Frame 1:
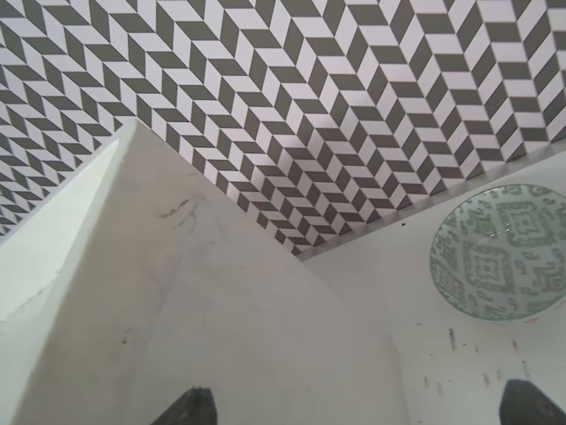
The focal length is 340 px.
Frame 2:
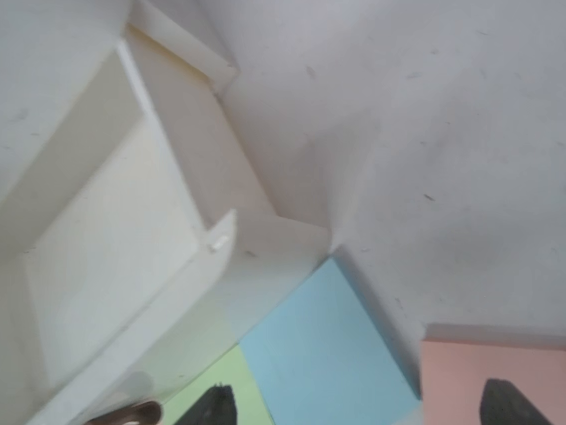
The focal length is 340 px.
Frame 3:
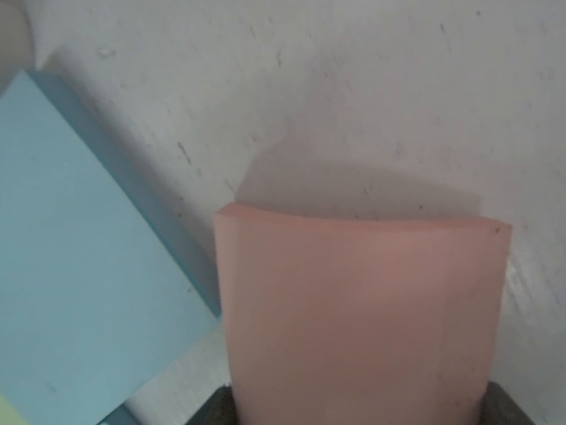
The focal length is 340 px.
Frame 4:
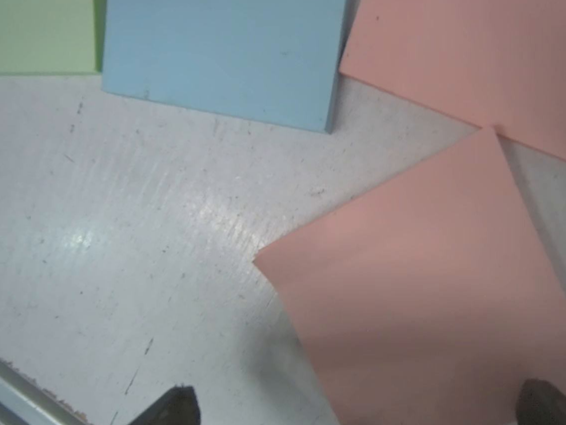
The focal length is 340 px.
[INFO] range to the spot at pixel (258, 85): 0.106 m.
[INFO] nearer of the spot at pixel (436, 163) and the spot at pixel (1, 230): The spot at pixel (436, 163).
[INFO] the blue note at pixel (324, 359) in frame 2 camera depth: 0.163 m.
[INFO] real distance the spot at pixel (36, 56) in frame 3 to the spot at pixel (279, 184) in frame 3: 0.069 m.
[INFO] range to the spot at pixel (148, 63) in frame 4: 0.115 m.
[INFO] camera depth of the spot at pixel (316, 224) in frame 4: 0.106 m.
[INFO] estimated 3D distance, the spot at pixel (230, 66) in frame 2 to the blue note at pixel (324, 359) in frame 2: 0.171 m.
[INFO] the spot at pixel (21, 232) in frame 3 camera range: 0.096 m.
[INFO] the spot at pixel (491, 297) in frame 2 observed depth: 0.137 m.
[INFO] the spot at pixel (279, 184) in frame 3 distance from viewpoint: 0.087 m.
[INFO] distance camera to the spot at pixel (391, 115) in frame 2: 0.171 m.
